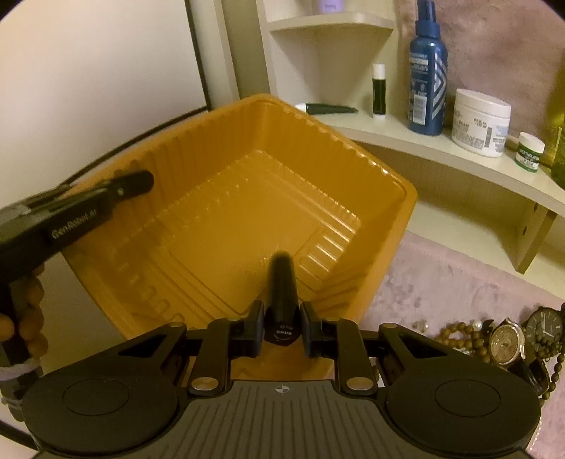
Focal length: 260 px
What depth does the camera see the spot at pixel (438, 262) at?
A: 23.1cm B: 10.8cm
A: 23.1cm
What depth does the camera see the black tube at (281, 293) at?
A: 6.9cm B: 26.9cm C: 13.6cm
C: 13.6cm
What depth does the camera see the spot at pixel (231, 57) at?
A: 64.2cm B: 37.2cm
B: 37.2cm
